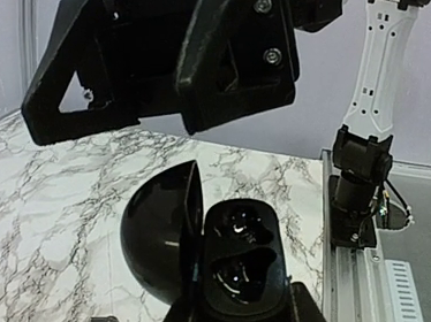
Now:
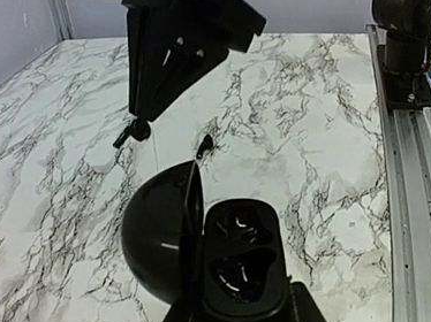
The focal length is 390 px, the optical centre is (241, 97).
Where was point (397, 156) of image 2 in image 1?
[333, 294]
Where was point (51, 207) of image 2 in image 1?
[5, 295]
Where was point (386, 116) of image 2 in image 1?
[329, 252]
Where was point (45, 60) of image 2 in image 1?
[8, 125]
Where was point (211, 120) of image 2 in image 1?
hidden
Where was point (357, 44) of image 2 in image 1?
[311, 171]
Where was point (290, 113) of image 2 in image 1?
hidden
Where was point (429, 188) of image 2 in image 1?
out of view
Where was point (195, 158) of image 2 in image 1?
hidden
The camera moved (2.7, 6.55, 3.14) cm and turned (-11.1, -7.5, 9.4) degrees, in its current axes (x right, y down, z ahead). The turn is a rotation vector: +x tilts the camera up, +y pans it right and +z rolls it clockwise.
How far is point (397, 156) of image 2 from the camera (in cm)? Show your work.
Match in image 1: (333, 294)
Lens distortion: too large to triangulate
Estimated depth: about 41.6 cm
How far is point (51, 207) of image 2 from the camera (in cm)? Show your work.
Match in image 1: (5, 295)
Lens distortion: too large to triangulate
Estimated depth: about 38.5 cm
